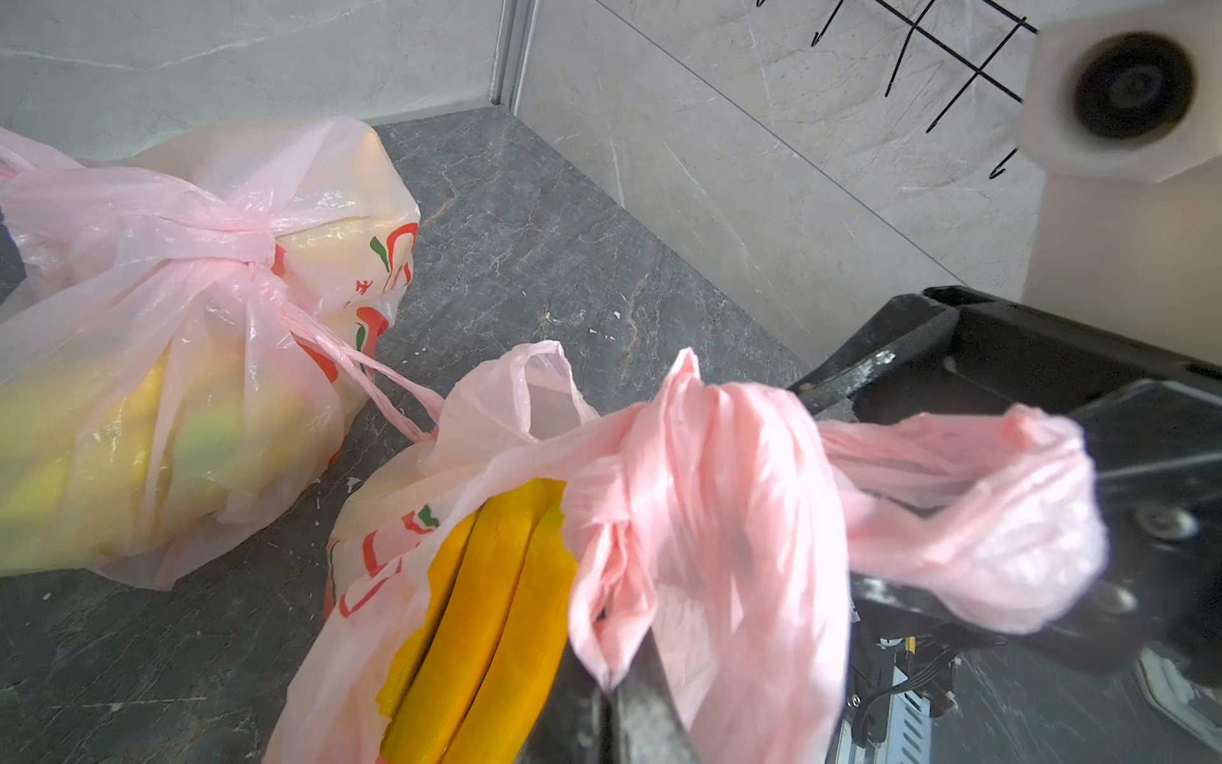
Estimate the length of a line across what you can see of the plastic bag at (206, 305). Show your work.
Physical size ≈ 21.8 cm
Opposite edges: (202, 130), (214, 557)
Size in the image = sqrt((214 - 202)^2 + (557 - 130)^2) = 427 px
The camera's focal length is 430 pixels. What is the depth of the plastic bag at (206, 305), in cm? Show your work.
Distance = focal length * physical size / size in the image = 430 * 21.8 / 427 = 22.0 cm
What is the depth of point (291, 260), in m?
0.25
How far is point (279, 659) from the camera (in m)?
0.24
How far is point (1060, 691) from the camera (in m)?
0.45
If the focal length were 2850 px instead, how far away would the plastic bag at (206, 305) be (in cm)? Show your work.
Distance = focal length * physical size / size in the image = 2850 * 21.8 / 427 = 145.5 cm
